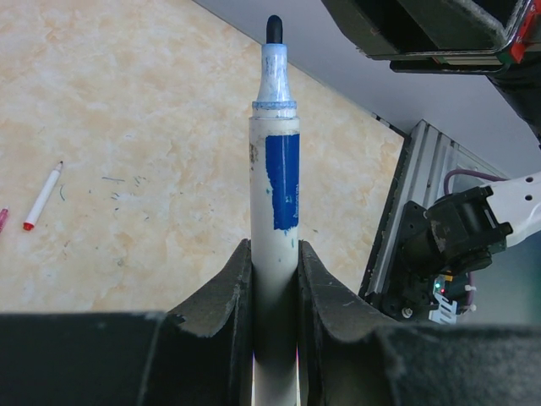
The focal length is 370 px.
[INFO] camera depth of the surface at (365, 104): 729 millimeters
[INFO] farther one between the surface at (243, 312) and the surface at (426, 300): the surface at (426, 300)
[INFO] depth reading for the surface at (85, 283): 365 millimeters
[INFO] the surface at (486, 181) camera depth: 689 millimeters
